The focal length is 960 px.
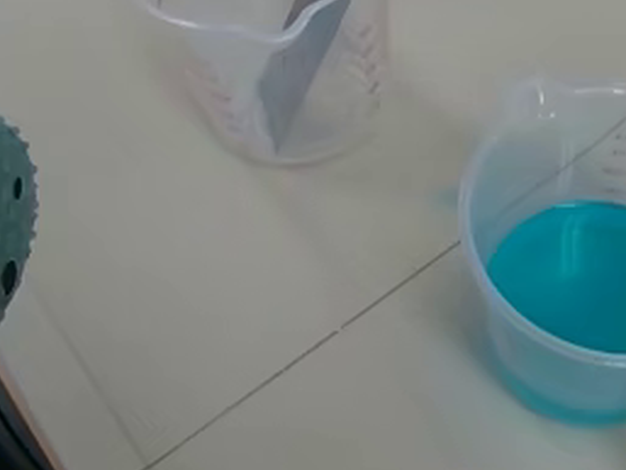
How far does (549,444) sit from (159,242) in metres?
0.17

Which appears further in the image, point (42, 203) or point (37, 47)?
point (37, 47)

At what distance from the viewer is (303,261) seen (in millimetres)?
375

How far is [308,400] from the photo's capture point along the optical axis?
0.35m

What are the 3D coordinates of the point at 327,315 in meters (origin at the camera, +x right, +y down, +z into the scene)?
(0.006, 0.029, 0.361)

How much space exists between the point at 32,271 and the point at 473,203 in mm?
190

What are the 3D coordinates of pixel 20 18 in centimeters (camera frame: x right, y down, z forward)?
(-13.3, -10.1, 46.7)

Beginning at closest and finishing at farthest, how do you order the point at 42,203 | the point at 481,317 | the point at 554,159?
the point at 554,159 < the point at 481,317 < the point at 42,203

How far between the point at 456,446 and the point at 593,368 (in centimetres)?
8.4

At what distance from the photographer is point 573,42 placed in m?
0.41

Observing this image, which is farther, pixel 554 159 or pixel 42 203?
pixel 42 203

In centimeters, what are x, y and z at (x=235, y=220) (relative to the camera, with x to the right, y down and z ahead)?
(-2.9, -0.6, 39.1)

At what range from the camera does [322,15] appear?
1.068 feet

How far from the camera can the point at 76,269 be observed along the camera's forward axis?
0.39 metres

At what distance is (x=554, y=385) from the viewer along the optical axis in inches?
11.28

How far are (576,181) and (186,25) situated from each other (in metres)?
0.14

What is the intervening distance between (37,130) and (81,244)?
6.5 centimetres

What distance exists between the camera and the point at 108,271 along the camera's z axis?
38.9 cm

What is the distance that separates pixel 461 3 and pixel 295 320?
6.74 inches

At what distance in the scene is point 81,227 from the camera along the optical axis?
40.2cm

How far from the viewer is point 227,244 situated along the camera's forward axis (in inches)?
15.19

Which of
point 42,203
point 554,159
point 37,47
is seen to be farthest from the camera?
point 37,47
